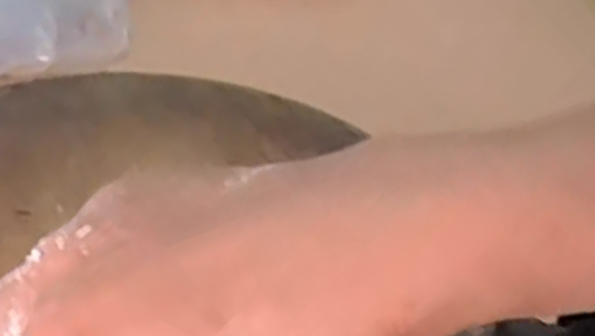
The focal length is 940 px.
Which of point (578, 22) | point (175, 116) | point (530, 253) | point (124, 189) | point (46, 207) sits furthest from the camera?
point (578, 22)

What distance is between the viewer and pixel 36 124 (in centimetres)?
46.6

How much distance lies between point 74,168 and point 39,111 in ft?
0.140

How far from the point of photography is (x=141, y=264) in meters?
0.204

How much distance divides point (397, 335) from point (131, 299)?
0.185 feet

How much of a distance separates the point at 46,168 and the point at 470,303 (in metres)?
0.297

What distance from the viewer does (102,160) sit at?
453 mm

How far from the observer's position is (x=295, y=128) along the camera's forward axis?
0.469 meters

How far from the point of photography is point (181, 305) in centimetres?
19.8

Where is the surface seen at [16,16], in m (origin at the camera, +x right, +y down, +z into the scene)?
(-0.159, -0.086, 0.543)

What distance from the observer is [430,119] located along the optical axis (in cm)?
58.5

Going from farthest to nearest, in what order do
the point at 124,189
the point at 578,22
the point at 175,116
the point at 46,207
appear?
the point at 578,22 > the point at 175,116 > the point at 46,207 > the point at 124,189

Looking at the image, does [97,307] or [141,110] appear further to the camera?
[141,110]

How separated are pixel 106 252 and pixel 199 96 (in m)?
0.281

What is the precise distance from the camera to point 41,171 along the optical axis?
17.52 inches

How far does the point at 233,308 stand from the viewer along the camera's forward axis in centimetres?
19.6

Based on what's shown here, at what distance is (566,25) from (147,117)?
0.959 ft

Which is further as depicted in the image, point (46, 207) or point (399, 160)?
point (46, 207)

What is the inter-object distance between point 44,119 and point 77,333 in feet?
0.937

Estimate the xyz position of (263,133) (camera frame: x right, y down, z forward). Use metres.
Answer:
(-0.017, -0.017, 0.467)

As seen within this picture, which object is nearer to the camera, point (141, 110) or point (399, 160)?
point (399, 160)

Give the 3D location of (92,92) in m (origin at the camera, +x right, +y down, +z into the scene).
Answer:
(-0.104, -0.038, 0.483)

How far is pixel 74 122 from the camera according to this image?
1.539ft
